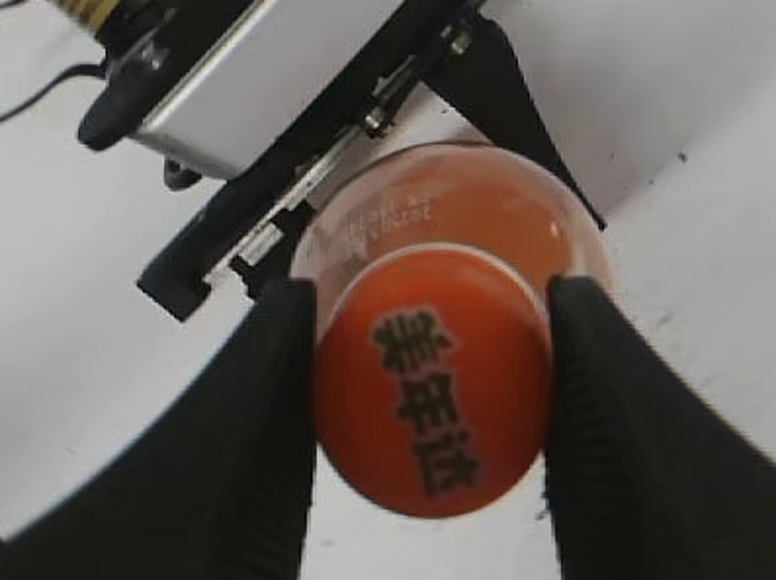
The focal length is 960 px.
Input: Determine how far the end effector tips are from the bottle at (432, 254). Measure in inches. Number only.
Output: 0.5
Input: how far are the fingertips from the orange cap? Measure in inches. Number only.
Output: 0.4
